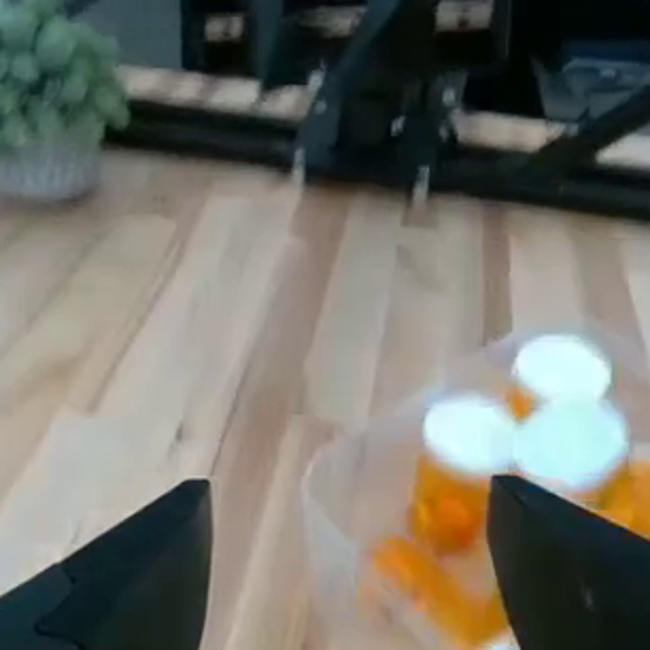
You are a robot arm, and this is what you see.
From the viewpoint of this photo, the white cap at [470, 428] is 0.31 metres away.
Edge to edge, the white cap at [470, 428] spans 0.04 metres.
